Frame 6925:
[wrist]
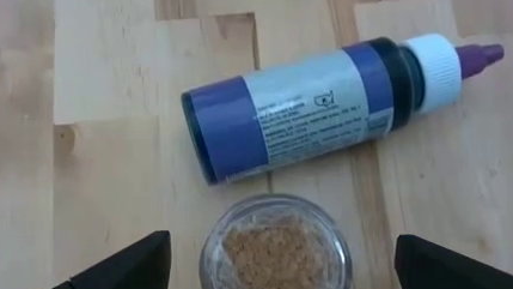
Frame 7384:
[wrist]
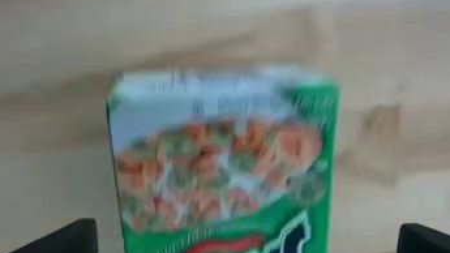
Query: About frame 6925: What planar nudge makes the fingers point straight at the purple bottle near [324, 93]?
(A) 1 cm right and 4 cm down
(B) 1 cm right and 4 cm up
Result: B
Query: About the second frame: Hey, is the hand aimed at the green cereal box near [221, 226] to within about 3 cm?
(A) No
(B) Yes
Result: B
